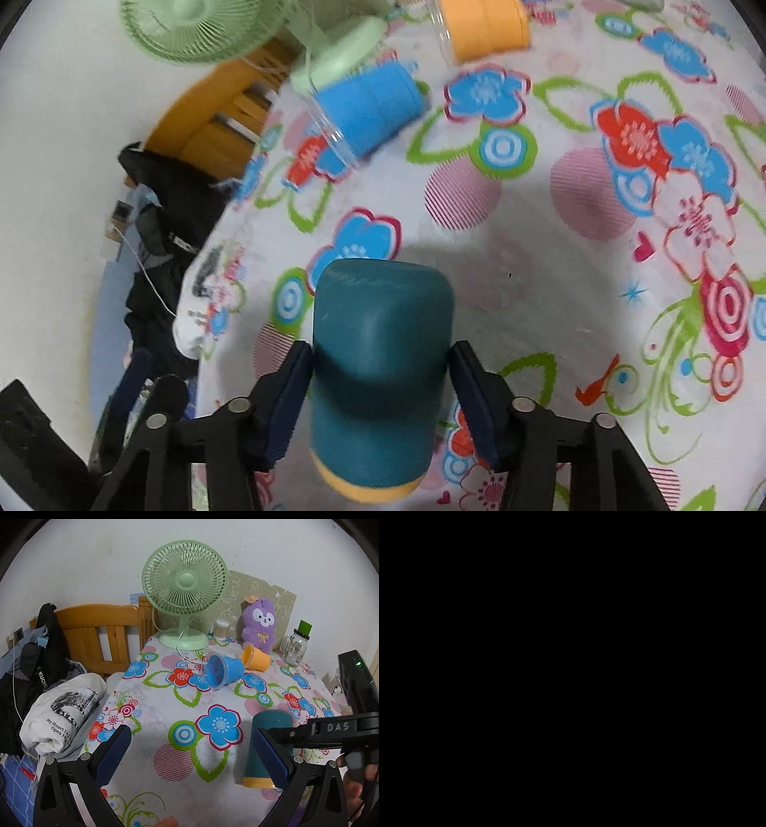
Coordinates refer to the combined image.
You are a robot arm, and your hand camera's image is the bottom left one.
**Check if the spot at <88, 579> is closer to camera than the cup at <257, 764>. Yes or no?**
No

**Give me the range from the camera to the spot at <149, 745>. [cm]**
20.3 cm

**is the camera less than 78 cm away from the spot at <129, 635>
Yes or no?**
Yes

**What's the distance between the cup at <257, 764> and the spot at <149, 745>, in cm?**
15.4 cm

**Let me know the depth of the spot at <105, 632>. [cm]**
56.8 cm

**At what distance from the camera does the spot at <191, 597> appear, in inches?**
12.4 in

